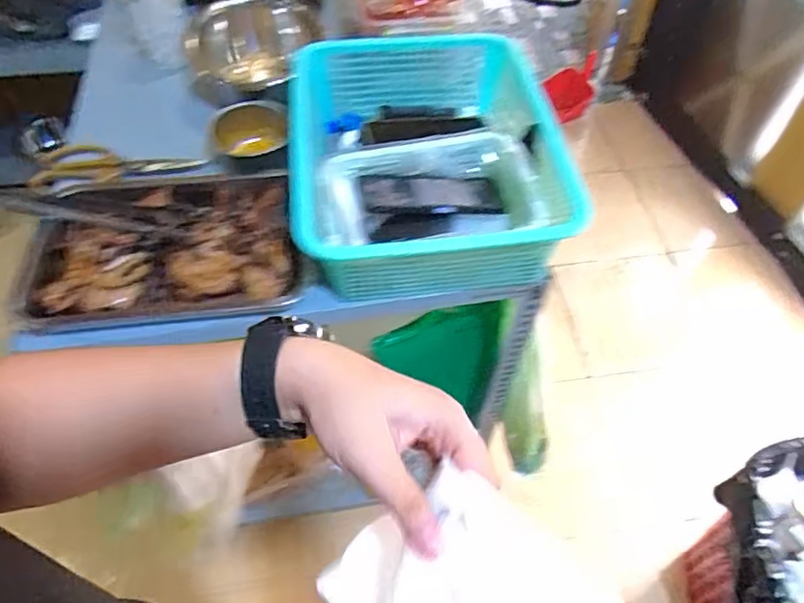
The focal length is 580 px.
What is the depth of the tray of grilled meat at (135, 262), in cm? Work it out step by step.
Edges: (12, 289), (302, 260)
Real size ≈ 33.5 cm
Size in the image = √((302 − 12)² + (289 − 260)²) = 291 px
Distance from the camera = focal length × real size ÷ size in the image = 580 × 33.5 ÷ 291 = 66.8 cm
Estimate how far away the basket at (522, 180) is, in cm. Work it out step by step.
Edges: (288, 195), (590, 195)
Real size ≈ 37.1 cm
Size in the image = 590 − 288 = 302 px
Distance from the camera = focal length × real size ÷ size in the image = 580 × 37.1 ÷ 302 = 71.3 cm
